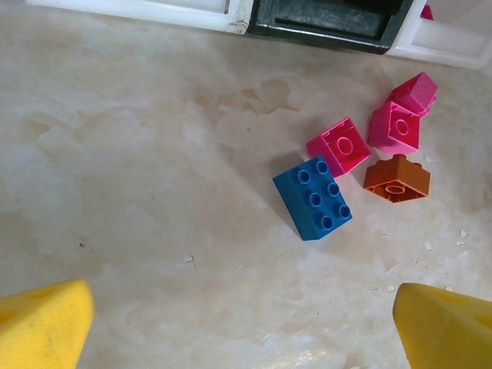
**Sweeping a sheet leftward across the whole view, which ends up covered last: the pink lego near 342,146 or the pink brick near 416,95?**
the pink lego

**Which edge of the photo, right or left, is the pink lego near 342,146 nearer to?**
right

**If the wrist camera were rolled a half turn about its viewing axis before the shot, which side of the blue lego near 308,188 would the pink brick near 416,95 appear on, left or right?**
left

